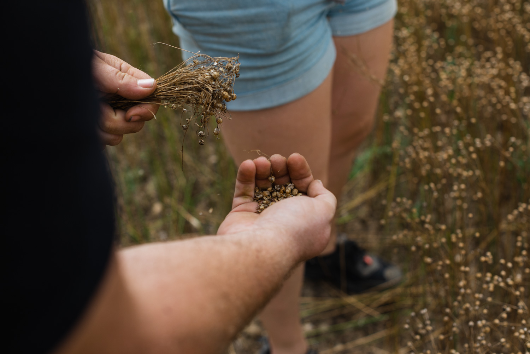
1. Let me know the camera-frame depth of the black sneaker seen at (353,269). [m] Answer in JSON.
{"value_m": 1.30}
